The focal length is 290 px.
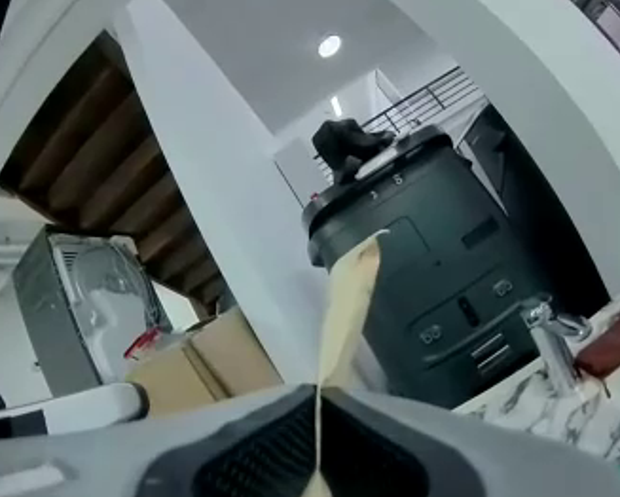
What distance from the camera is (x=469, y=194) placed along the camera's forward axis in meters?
0.730

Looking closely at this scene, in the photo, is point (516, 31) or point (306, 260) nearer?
point (516, 31)

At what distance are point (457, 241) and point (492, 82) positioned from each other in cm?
41.5

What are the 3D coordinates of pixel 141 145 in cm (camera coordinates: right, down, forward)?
(-114.6, -69.8, 172.5)

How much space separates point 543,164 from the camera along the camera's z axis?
57.0cm

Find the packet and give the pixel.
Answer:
(338, 317)

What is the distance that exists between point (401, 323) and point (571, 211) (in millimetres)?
527

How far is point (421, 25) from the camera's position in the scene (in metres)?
0.654

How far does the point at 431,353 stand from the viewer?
71.1 cm

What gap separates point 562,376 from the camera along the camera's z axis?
31.6cm

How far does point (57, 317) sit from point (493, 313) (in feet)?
5.498

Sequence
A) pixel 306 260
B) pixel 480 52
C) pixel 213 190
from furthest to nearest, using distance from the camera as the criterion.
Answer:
1. pixel 306 260
2. pixel 213 190
3. pixel 480 52

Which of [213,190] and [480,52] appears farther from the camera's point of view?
[213,190]

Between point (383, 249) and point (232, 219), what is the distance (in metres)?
0.439

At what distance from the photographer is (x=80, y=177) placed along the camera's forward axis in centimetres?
166.4

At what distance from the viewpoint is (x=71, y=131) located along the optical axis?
1414mm

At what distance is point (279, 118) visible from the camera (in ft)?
20.278

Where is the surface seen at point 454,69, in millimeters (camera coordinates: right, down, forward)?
(3241, -4051, 5430)
